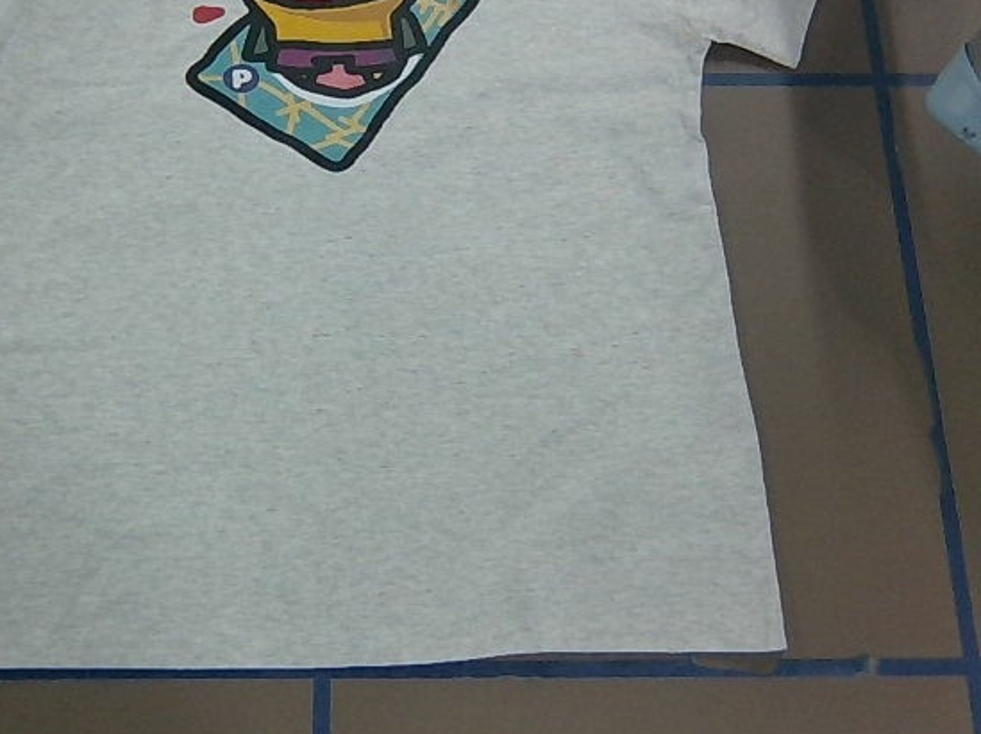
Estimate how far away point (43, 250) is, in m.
0.849
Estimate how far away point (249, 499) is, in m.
0.789
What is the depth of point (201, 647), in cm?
75.7
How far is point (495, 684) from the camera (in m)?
0.756
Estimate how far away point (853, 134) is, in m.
0.889
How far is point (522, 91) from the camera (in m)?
0.891
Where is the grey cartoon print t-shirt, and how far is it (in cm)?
(333, 263), 84.5 cm
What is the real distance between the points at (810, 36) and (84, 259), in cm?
54.3
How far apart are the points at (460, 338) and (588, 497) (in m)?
0.130
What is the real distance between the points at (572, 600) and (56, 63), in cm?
50.8
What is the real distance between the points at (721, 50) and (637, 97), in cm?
7.7
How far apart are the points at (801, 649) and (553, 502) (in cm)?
17.2
